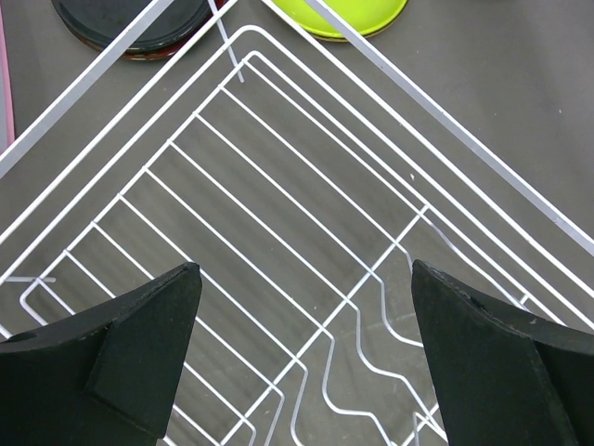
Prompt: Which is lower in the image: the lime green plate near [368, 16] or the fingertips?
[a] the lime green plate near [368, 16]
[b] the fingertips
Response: [b]

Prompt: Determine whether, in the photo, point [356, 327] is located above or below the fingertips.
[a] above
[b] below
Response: [b]

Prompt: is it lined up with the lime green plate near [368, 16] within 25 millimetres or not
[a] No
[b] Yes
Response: [a]

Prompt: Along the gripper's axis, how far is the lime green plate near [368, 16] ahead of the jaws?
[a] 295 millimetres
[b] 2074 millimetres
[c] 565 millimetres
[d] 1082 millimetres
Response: [a]

